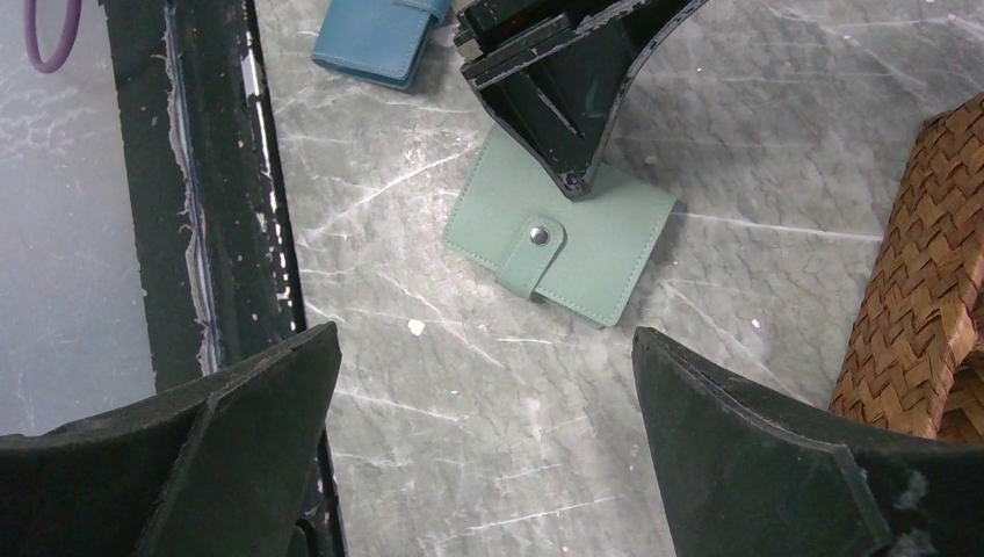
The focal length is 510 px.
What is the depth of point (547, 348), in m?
0.28
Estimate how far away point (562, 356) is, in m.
0.27
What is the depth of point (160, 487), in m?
0.07
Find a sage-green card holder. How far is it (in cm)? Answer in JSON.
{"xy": [581, 244], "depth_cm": 26.1}
